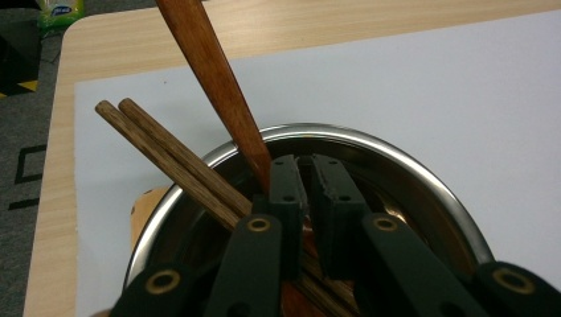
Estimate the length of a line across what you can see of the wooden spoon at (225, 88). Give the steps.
Real size: about 1.0 cm
Opposite edges: (209, 97), (237, 83)
Size in the image = sqrt((237 - 209)^2 + (97 - 83)^2) = 31 px
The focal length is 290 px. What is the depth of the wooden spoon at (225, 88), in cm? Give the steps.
Distance from the camera = focal length * real size / size in the image = 290 * 1.0 / 31 = 9.4 cm
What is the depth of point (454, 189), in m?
0.171
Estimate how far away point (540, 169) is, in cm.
17.7
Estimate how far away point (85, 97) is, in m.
0.194
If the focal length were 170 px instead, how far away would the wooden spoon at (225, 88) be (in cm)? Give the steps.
Distance from the camera = focal length * real size / size in the image = 170 * 1.0 / 31 = 5.5 cm
